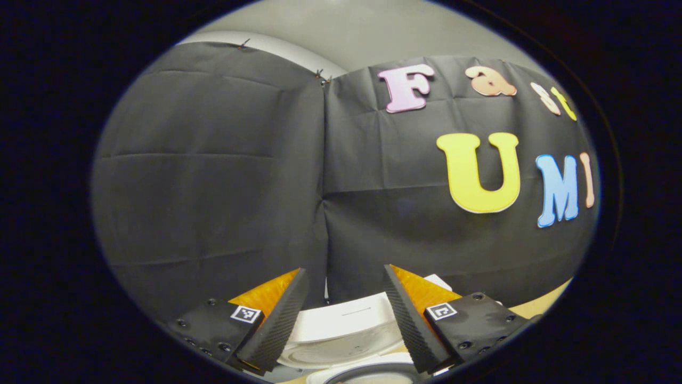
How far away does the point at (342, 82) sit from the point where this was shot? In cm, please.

88.3

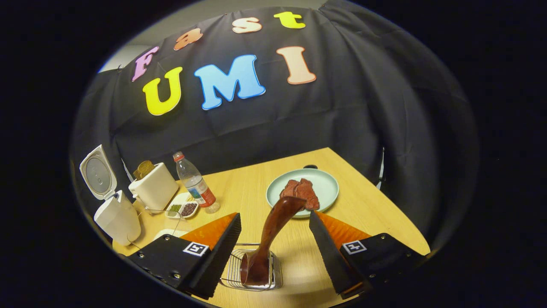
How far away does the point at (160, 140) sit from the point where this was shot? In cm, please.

66.0

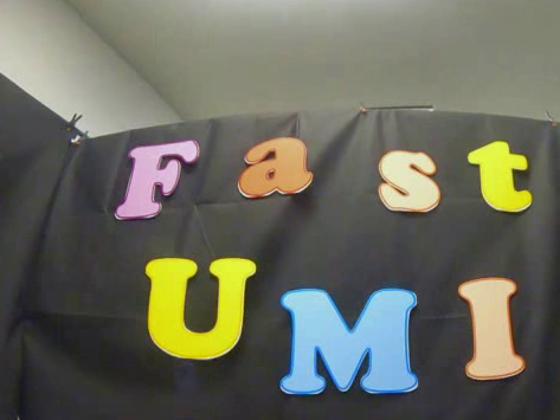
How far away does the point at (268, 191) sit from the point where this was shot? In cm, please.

119.3

